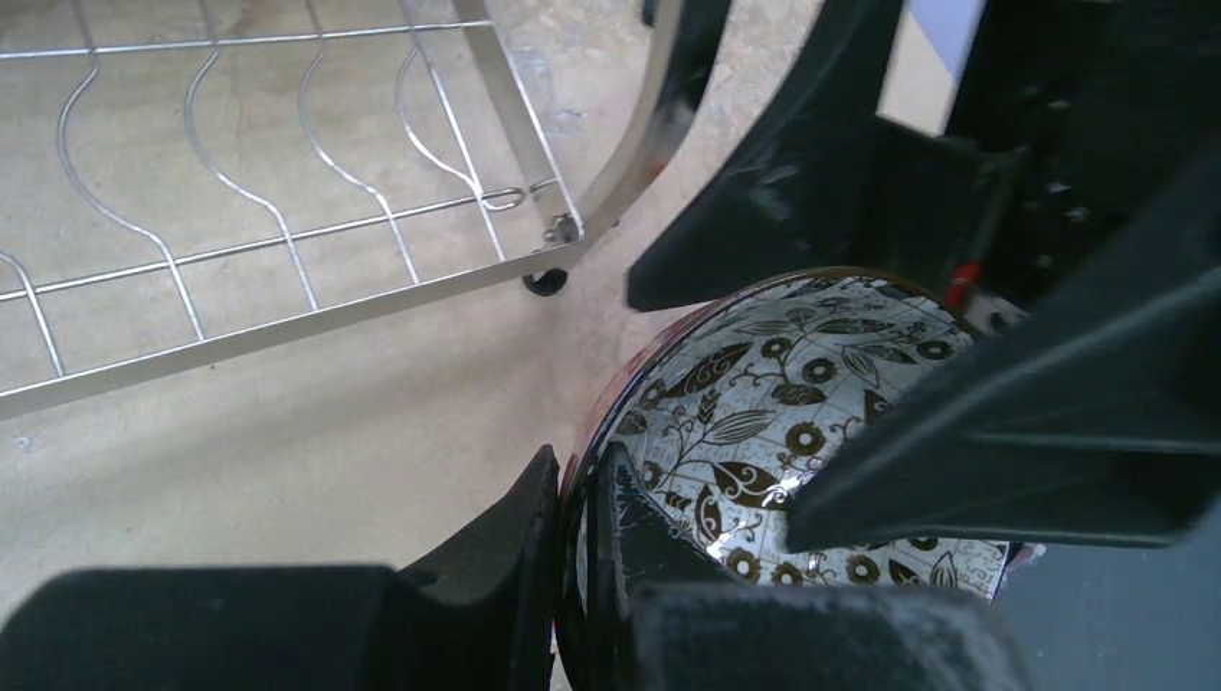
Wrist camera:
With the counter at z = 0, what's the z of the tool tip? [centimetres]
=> The drop is 15.1 cm.
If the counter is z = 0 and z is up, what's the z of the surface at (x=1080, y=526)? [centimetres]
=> It's 21.5 cm up.
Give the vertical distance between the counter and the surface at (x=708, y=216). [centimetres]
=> It's 15.3 cm up.
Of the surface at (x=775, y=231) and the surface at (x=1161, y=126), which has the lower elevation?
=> It's the surface at (x=775, y=231).
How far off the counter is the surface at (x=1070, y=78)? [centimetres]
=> Its height is 22.5 cm.
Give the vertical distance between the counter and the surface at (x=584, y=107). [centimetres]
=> It's 0.0 cm up.
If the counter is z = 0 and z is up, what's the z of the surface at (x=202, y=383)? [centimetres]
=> Its height is 0.0 cm.
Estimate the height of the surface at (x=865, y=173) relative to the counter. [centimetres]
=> It's 16.6 cm up.
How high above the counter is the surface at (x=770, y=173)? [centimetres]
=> It's 16.3 cm up.
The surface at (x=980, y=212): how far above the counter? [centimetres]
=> Its height is 19.6 cm.
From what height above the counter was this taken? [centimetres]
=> It's 29.1 cm up.
